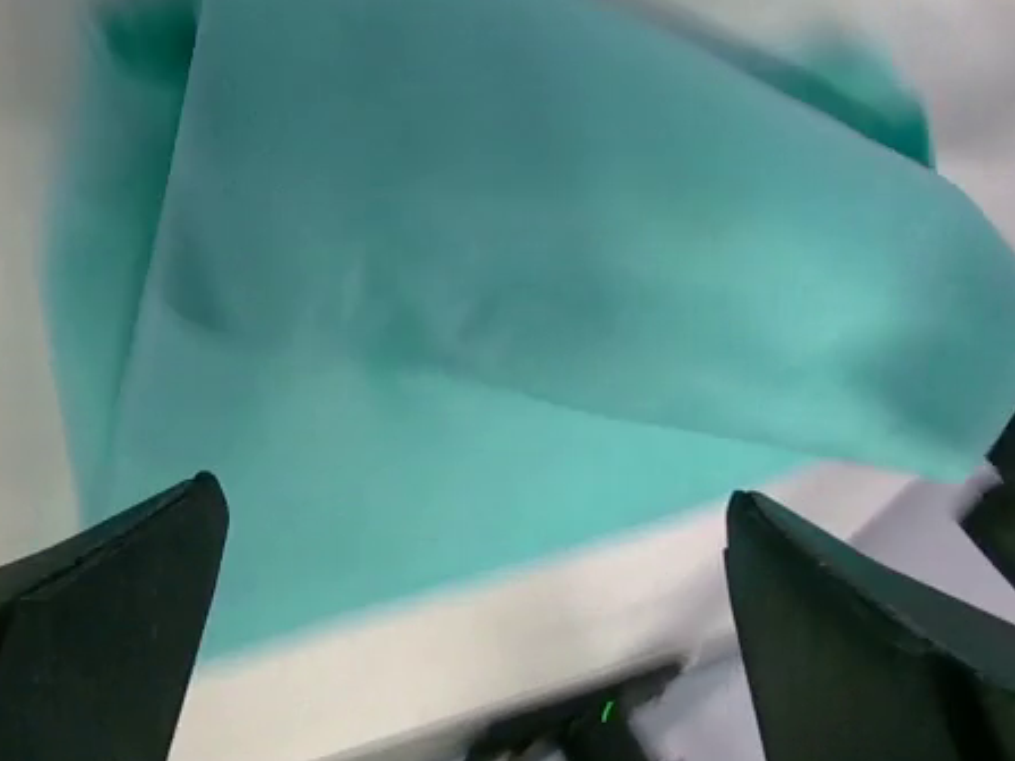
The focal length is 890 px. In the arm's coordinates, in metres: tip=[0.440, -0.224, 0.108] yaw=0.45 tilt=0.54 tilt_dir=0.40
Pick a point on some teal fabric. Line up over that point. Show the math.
Teal fabric: at (493, 269)
Where the gripper would land: (355, 324)
Gap right in the image ≈ 0.025 m
Gap up in the image ≈ 0.011 m
Image right, in the arm's axes = (cos(yaw), sin(yaw)) = (cos(0.45), sin(0.45)) = (0.900, 0.435)
Image up, in the arm's axes = (-sin(yaw), cos(yaw)) = (-0.435, 0.900)
Move = gap right · image right + gap up · image up = 0.025 · (0.900, 0.435) + 0.011 · (-0.435, 0.900) = (0.018, 0.021) m
New position = tip + move = (0.440, -0.224) + (0.018, 0.021) = (0.458, -0.203) m
Length of the move = √(0.018² + 0.021²) = 0.028 m
Lined up already (within 0.02 m)? 0.028 ≥ 0.02, so no
